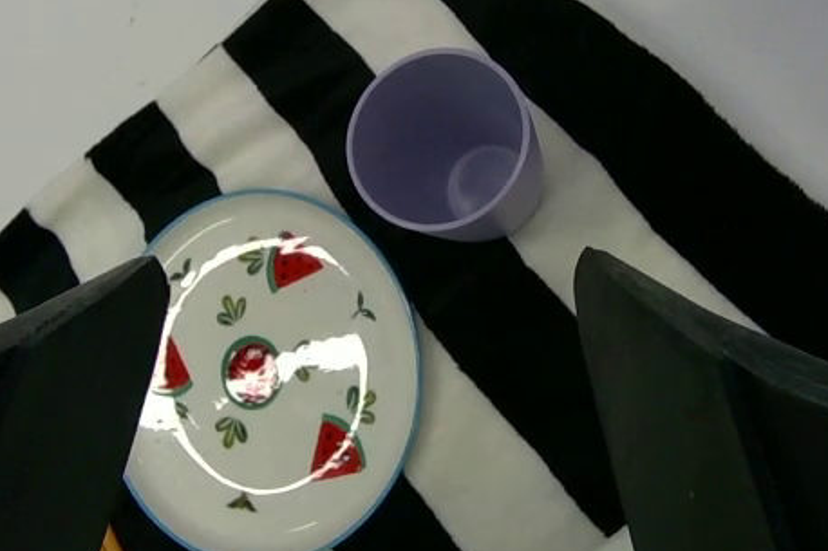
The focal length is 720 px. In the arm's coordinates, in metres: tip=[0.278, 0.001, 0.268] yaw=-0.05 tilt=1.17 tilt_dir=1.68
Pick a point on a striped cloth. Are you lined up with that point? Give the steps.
Striped cloth: at (505, 497)
Where the gripper would land if lowered vertically: (552, 329)
Gap right in the image ~ -0.029 m
Gap up in the image ~ -0.081 m
Image right, in the arm's axes = (cos(yaw), sin(yaw)) = (cos(-0.05), sin(-0.05)) = (0.999, -0.050)
Image up, in the arm's axes = (-sin(yaw), cos(yaw)) = (0.050, 0.999)
Move = gap right * image right + gap up * image up = -0.029 * (0.999, -0.050) + (-0.081) * (0.050, 0.999) = (-0.033, -0.079) m
Goal = tip + move = (0.278, 0.001) + (-0.033, -0.079) = (0.245, -0.078) m
Distance to move = sqrt((-0.033)**2 + (-0.079)**2) = 0.086 m
Lined up (within 0.02 m)? 0.086 >= 0.02, so no
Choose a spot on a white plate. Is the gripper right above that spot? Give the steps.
White plate: at (279, 414)
Where the gripper would land if lowered vertically: (552, 329)
Gap right in the image ~ -0.154 m
Gap up in the image ~ -0.042 m
Image right, in the arm's axes = (cos(yaw), sin(yaw)) = (cos(-0.05), sin(-0.05)) = (0.999, -0.050)
Image up, in the arm's axes = (-sin(yaw), cos(yaw)) = (0.050, 0.999)
Move = gap right * image right + gap up * image up = -0.154 * (0.999, -0.050) + (-0.042) * (0.050, 0.999) = (-0.156, -0.034) m
Goal = tip + move = (0.278, 0.001) + (-0.156, -0.034) = (0.122, -0.033) m
Distance to move = sqrt((-0.156)**2 + (-0.034)**2) = 0.160 m
Lined up (within 0.02 m)? 0.160 >= 0.02, so no
